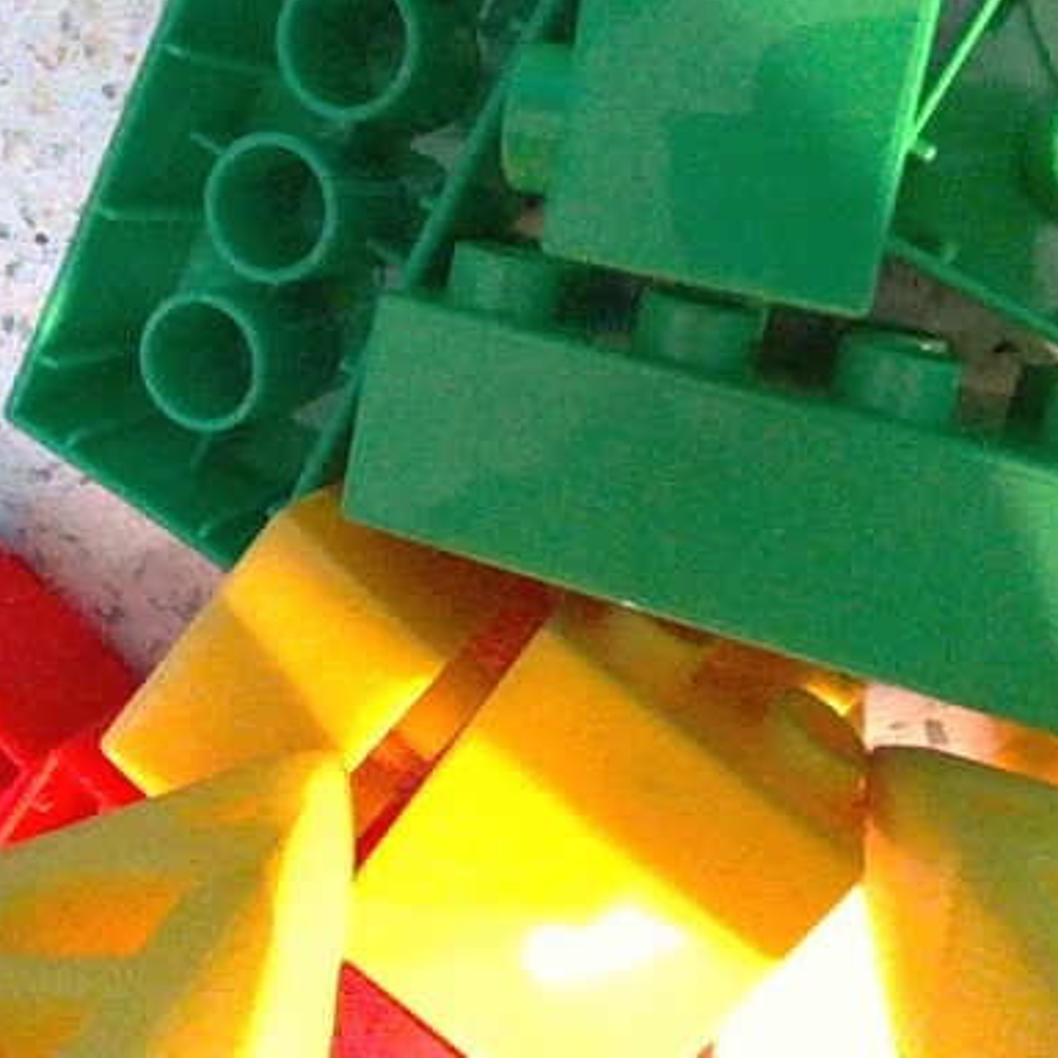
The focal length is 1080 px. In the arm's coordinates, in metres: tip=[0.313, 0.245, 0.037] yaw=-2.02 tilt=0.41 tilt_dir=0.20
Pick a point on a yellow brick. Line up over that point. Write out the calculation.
Yellow brick: pixel (643, 742)
Going straight down, the gripper lands at: (607, 808)
Offset right in the picture ≈ 0.004 m
Offset up in the picture ≈ 0.010 m
Picture right, in the arm's axes = (cos(yaw), sin(yaw)) = (cos(-2.02), sin(-2.02)) = (-0.434, -0.901)
Picture up, in the arm's axes = (-sin(yaw), cos(yaw)) = (0.901, -0.434)
Move = offset right × picture right + offset up × picture up = 0.004 × (-0.434, -0.901) + 0.010 × (0.901, -0.434) = (0.007, -0.008) m
Goal = tip + move = (0.313, 0.245) + (0.007, -0.008) = (0.320, 0.237) m
Length of the move = √(0.007² + (-0.008)²) = 0.011 m
Already lined up (within 0.02 m)? 0.011 < 0.02, so yes
